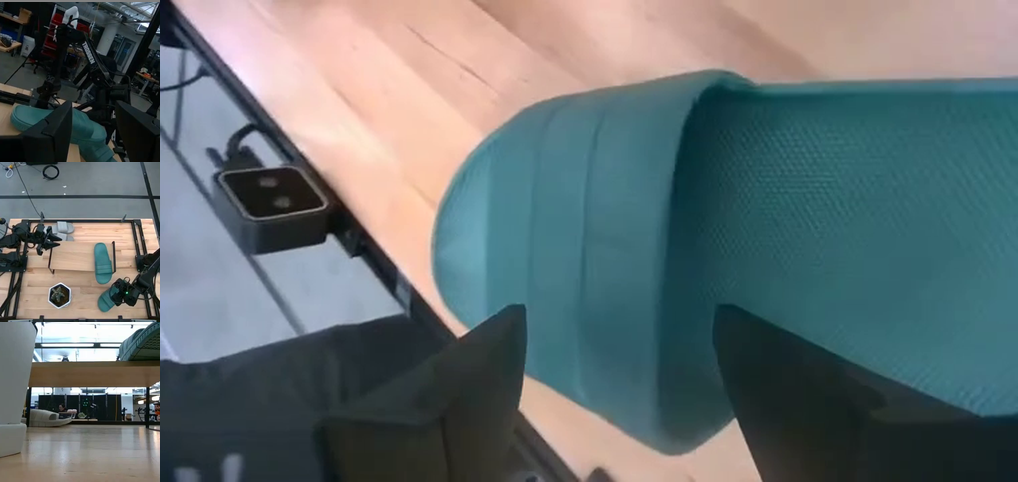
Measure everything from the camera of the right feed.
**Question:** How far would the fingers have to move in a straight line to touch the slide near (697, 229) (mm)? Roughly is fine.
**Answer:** 31 mm

